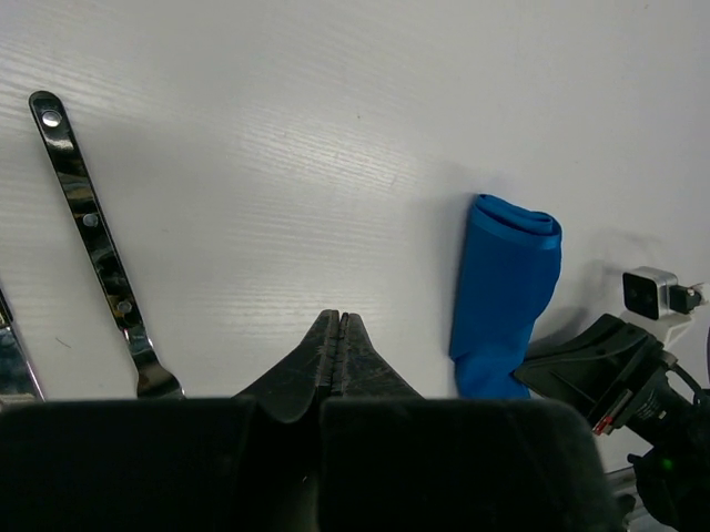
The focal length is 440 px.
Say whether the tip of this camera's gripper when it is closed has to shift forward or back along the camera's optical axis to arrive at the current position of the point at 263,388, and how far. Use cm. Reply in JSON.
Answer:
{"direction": "back", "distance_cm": 6.7}

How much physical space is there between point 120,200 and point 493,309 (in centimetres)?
25.8

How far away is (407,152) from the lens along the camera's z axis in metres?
0.292

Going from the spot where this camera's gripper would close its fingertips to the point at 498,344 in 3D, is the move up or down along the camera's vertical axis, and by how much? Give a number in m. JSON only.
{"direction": "down", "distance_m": 0.041}

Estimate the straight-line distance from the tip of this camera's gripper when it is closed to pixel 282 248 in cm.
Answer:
12.6

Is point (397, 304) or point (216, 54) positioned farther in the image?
point (397, 304)

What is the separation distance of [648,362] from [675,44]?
0.985 feet

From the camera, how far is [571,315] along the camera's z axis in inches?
17.20

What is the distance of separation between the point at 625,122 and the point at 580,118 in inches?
2.62

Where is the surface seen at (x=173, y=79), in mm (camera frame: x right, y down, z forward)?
(-92, -96, 214)

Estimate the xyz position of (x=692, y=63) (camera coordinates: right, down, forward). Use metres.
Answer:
(0.333, -0.208, 0.428)

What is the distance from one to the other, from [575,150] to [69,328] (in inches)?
15.56

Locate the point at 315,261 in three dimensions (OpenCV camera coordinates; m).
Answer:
(-0.027, -0.007, 0.279)

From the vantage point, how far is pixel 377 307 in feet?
1.026

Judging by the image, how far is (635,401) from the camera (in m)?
0.367

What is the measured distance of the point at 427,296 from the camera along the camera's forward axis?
0.333 metres

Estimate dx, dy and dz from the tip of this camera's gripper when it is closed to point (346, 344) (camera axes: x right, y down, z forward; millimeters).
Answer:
(3, 2, -39)

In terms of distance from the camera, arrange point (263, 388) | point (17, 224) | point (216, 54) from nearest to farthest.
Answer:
point (263, 388) → point (17, 224) → point (216, 54)

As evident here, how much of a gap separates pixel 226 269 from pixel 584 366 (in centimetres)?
31.1

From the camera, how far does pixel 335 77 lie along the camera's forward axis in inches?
10.02

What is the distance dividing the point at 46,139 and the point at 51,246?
0.164 feet

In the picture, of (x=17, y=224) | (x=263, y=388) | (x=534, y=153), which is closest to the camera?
(x=263, y=388)

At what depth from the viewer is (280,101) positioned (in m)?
0.242

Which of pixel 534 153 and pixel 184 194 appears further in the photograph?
pixel 534 153

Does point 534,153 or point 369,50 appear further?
point 534,153

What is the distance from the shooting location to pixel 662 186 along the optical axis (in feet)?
1.513

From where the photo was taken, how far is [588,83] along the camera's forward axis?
0.363 meters
